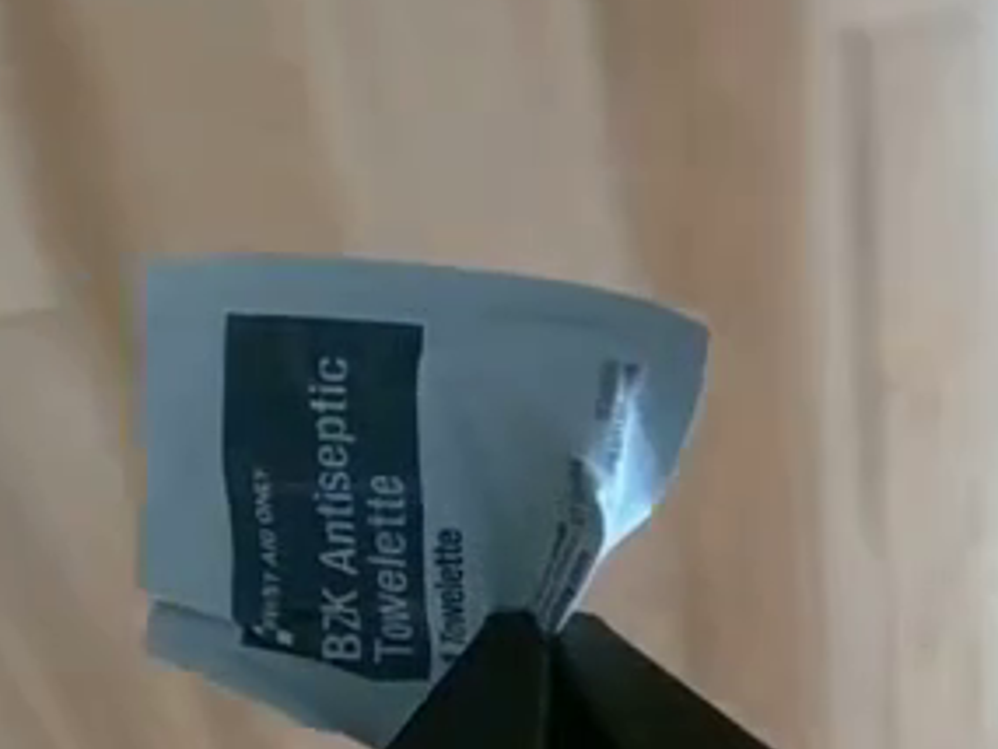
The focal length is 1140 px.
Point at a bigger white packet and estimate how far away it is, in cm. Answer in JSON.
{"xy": [414, 421], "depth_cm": 10.5}
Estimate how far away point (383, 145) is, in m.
0.172
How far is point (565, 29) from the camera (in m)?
0.173
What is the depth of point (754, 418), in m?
0.213
